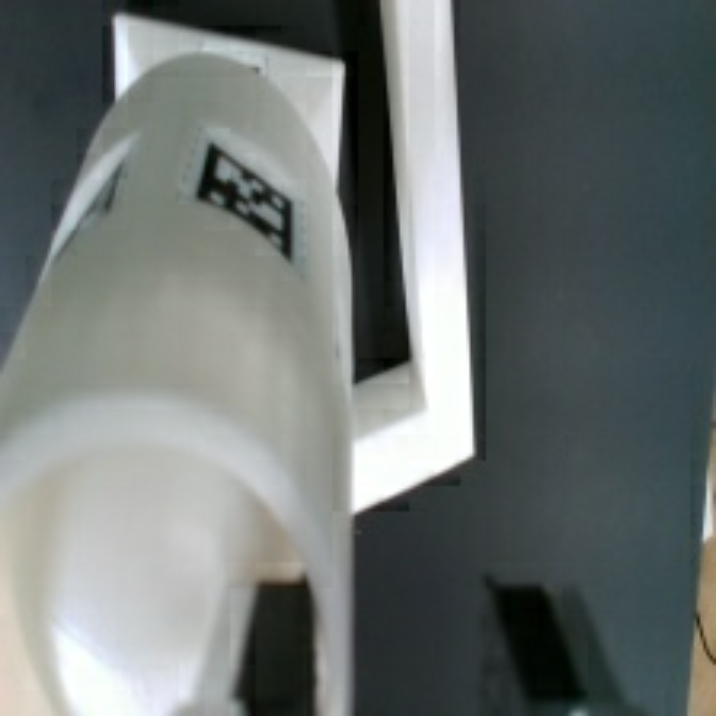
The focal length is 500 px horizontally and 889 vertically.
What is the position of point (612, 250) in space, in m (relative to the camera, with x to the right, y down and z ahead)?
(0.121, -0.028, 0.247)

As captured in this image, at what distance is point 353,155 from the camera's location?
0.22 meters

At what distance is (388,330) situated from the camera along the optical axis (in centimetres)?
23.6

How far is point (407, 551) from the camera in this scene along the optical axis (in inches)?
10.45

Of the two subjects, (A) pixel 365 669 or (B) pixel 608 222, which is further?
(A) pixel 365 669

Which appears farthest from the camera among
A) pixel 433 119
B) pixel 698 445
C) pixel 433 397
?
pixel 698 445

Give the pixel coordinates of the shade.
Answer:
(161, 385)

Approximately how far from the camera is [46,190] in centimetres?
20.1

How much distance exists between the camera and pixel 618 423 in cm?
26.9

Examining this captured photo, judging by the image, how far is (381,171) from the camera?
0.22 metres

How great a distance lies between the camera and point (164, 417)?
0.08 metres

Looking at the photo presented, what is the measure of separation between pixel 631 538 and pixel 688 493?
0.118 feet

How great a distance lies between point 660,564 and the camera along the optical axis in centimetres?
29.6

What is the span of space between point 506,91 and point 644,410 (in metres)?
0.13

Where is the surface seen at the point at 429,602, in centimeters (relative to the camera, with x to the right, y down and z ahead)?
(3.6, 7.7, 27.5)

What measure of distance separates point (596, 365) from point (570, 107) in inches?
3.06

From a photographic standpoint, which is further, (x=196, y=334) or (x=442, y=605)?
(x=442, y=605)

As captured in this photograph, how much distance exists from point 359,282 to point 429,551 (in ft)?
0.31
